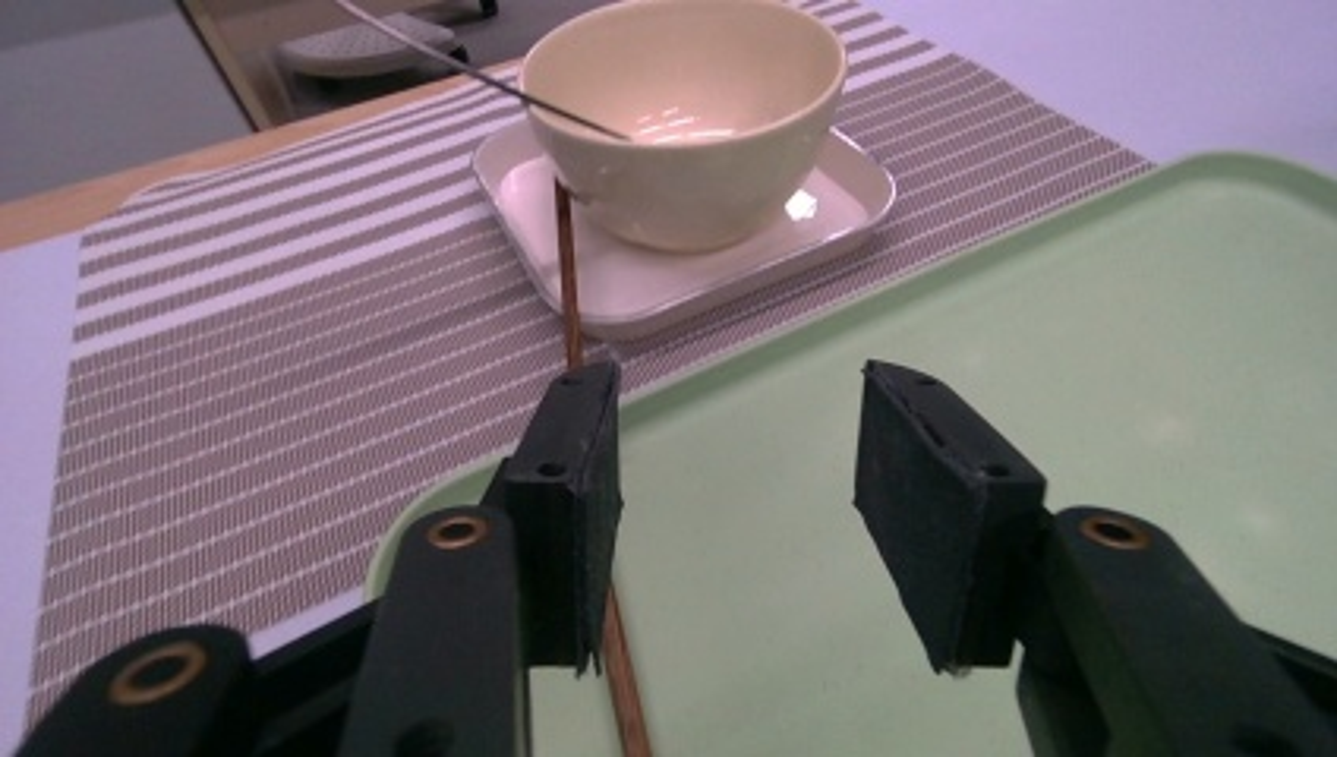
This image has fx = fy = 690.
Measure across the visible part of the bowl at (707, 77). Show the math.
Actual size ≈ 10.0 cm
Edge pixels: (534, 126), (827, 126)
Size in pixels = 827 - 534 = 293 px
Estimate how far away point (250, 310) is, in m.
0.281
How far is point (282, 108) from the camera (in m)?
1.470
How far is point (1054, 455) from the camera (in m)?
0.207
